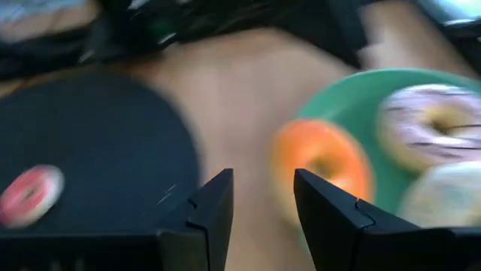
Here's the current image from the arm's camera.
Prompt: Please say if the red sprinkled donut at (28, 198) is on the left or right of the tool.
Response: Left.

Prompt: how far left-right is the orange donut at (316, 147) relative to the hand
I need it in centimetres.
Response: Right by 4.0 centimetres.

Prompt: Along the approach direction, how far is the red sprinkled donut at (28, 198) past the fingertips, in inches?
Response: About 3.5 inches.

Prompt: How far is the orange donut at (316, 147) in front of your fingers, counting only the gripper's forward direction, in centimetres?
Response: About 6.2 centimetres.

